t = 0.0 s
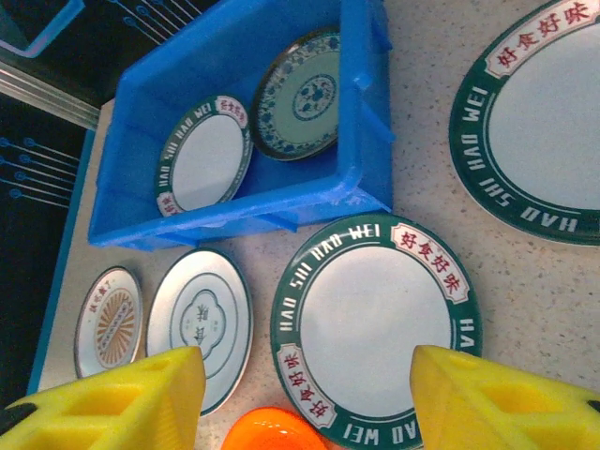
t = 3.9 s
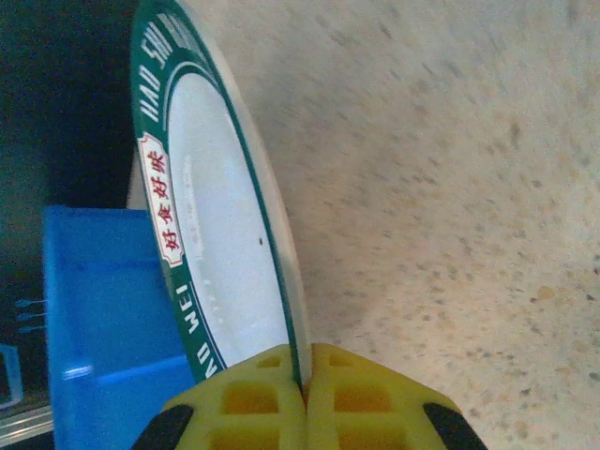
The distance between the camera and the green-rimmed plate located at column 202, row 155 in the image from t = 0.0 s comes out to 480 mm.
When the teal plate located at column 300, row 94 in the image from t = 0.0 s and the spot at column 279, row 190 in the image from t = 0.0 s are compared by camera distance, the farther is the teal plate located at column 300, row 94 in the image from t = 0.0 s.
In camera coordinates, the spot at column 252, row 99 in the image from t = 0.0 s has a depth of 419 mm.
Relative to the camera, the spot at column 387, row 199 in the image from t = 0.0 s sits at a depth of 298 mm.
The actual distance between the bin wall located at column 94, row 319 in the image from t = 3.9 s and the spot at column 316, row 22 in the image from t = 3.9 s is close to 231 mm.
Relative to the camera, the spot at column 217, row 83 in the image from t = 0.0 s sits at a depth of 487 mm.
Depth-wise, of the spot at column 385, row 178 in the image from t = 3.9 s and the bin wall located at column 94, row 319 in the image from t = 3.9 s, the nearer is the spot at column 385, row 178 in the image from t = 3.9 s.
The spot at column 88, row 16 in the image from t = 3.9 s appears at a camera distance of 324 mm.
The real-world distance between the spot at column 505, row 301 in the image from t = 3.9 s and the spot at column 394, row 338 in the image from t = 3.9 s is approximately 47 mm.
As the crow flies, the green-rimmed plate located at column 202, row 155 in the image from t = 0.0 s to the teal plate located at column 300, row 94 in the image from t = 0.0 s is 163 mm.
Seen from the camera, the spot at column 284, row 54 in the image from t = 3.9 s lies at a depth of 189 mm.
